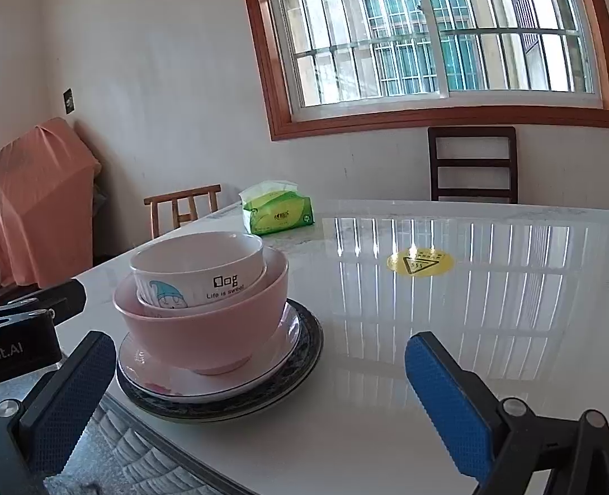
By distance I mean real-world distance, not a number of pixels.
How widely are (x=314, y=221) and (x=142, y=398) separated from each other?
0.525 m

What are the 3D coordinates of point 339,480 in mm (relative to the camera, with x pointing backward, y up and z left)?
(-188, -152, -28)

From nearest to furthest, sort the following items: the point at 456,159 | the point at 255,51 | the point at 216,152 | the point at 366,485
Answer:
the point at 366,485, the point at 456,159, the point at 255,51, the point at 216,152

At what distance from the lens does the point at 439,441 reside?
20.4 cm

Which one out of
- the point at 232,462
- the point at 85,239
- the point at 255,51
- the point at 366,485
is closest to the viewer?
the point at 366,485

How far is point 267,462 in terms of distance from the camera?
208mm

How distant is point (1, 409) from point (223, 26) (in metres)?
1.736

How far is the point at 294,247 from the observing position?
59.9 cm

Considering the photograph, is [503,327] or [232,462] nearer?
[232,462]

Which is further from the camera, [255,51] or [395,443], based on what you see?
[255,51]

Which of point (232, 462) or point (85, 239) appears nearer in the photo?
point (232, 462)

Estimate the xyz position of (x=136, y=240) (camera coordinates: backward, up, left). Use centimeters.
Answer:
(-223.8, 4.5, 118.8)

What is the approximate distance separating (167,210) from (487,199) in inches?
62.19

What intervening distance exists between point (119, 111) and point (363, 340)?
2206 millimetres

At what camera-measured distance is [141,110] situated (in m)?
1.786

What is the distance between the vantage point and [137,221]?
2.154m

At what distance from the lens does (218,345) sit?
0.753 ft

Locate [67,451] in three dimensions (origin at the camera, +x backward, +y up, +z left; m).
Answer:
(-0.063, -0.056, 0.060)

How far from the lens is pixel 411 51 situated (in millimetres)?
1248

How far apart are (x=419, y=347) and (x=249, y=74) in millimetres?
1571

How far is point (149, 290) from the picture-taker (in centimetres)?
23.6

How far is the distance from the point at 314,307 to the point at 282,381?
0.159 metres

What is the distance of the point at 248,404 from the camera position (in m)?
0.229
